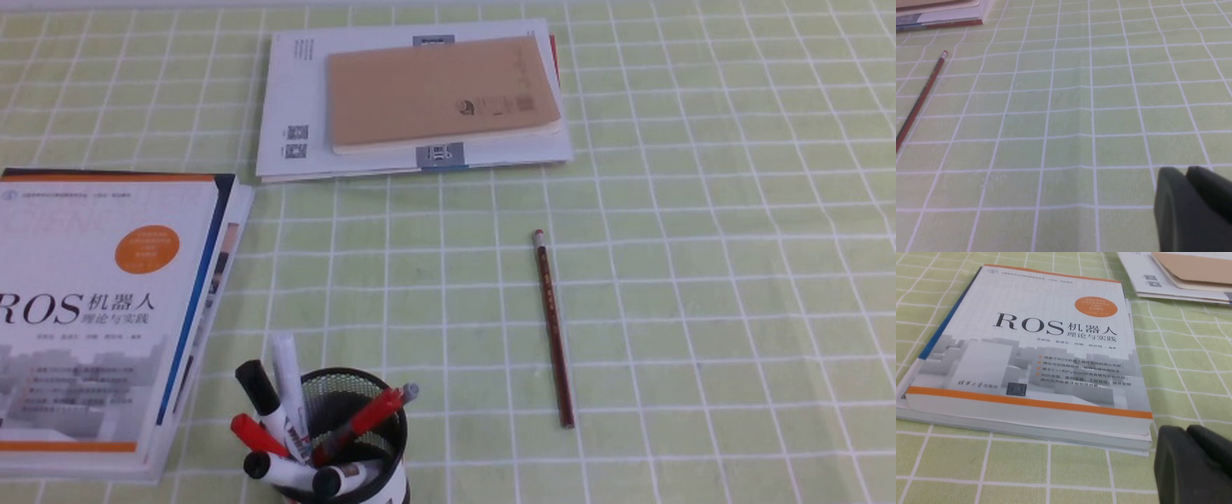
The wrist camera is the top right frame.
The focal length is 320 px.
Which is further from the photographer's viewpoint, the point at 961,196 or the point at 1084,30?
the point at 1084,30

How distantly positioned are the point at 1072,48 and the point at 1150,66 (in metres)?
0.109

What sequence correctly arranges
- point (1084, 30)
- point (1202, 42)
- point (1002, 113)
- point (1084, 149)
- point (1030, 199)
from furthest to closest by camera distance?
1. point (1084, 30)
2. point (1202, 42)
3. point (1002, 113)
4. point (1084, 149)
5. point (1030, 199)

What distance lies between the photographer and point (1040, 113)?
1.117ft

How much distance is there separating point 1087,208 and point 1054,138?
0.277 ft

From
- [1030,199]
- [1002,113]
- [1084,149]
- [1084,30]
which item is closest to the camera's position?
[1030,199]

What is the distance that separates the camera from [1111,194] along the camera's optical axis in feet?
0.846

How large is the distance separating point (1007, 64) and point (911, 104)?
126mm

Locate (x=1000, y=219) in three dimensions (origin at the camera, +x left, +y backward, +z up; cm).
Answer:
(4.7, -25.2, -7.1)

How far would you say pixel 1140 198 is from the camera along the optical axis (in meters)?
0.252

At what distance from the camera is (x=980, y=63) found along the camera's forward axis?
42.6cm

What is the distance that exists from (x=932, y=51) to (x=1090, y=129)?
28.3 cm

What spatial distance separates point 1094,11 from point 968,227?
0.386 metres

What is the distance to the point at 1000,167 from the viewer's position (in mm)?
291

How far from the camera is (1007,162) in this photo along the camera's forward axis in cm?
29.3

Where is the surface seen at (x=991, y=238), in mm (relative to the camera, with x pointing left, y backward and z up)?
(51, -241, -82)

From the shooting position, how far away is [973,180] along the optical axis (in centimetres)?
28.3

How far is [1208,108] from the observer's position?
31.9 cm

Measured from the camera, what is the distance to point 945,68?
0.425 m

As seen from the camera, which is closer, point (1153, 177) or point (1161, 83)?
point (1153, 177)

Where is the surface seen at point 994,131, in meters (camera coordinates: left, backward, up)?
(0.067, -0.326, -0.002)

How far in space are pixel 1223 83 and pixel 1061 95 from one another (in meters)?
0.175
